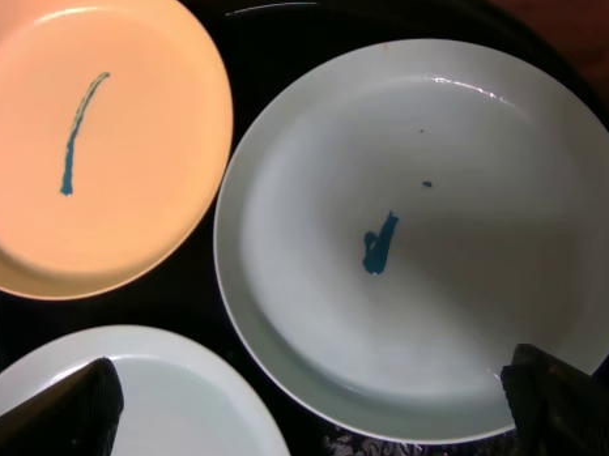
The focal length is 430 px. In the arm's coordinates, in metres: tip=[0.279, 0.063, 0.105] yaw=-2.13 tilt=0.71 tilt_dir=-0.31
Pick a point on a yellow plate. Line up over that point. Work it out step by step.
Yellow plate: pixel (72, 114)
Spot straight below the gripper: (350, 364)
Gap right in the image ≈ -0.158 m
Gap up in the image ≈ 0.138 m
Image right, in the arm's axes = (cos(yaw), sin(yaw)) = (cos(-2.13), sin(-2.13)) = (-0.531, -0.848)
Image up, in the arm's axes = (-sin(yaw), cos(yaw)) = (0.848, -0.531)
Move = gap right * image right + gap up * image up = -0.158 * (-0.531, -0.848) + 0.138 * (0.848, -0.531) = (0.201, 0.061) m
Target = tip + move = (0.279, 0.063) + (0.201, 0.061) = (0.480, 0.124) m
Length of the move = sqrt(0.201^2 + 0.061^2) = 0.210 m
Lined up before the move (within 0.02 m)? 0.210 >= 0.02, so no
